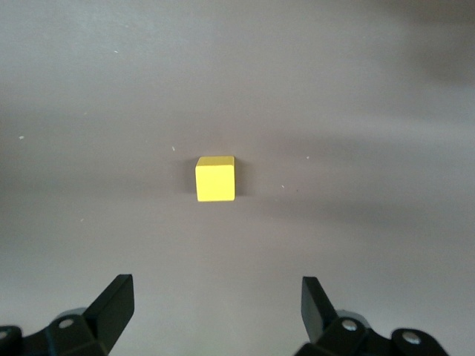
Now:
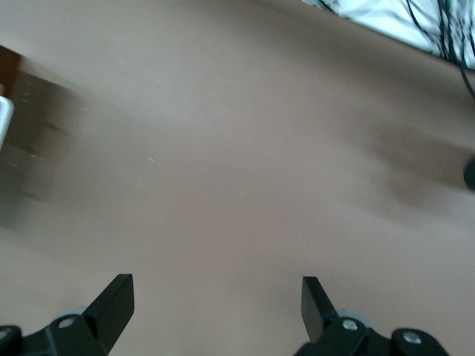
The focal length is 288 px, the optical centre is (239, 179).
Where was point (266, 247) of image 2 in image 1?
[236, 214]
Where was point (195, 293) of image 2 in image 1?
[165, 293]
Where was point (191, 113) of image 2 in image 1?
[40, 42]
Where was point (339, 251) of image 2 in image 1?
[348, 191]
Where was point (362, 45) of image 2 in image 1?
out of view
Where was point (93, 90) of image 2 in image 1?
out of view
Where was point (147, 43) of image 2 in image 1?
out of view
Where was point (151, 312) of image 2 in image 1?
hidden
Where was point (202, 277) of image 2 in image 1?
[165, 273]
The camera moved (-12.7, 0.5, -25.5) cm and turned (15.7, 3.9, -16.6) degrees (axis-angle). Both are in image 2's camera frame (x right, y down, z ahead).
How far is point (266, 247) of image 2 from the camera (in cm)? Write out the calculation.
Same point in image 1: (236, 214)
Lens distortion: small
Without the rotation = (236, 214) rotated by (-15.7, -3.9, 16.6) degrees = (193, 293)
Parallax in x = 193 - 266 = -73 px
Pixels from centre = 193 - 239 = -46 px
Depth = (focal length * move right - pixels from centre * move ahead) / parallax = (288 * (-12.7) - (-46) * (-25.5)) / (-73) = (-3657.6 - 1173) / (-73) = -4830.6 / (-73) = 66.2 cm
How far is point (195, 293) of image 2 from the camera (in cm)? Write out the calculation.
Same point in image 1: (165, 293)
Lens distortion: small
Without the rotation = (165, 293) rotated by (-15.7, -3.9, 16.6) degrees = (82, 366)
Parallax in x = 82 - 195 = -113 px
Pixels from centre = 82 - 239 = -157 px
Depth = (focal length * move right - pixels from centre * move ahead) / parallax = (288 * (-12.7) - (-157) * (-25.5)) / (-113) = (-3657.6 - 4003.5) / (-113) = -7661.1 / (-113) = 67.8 cm
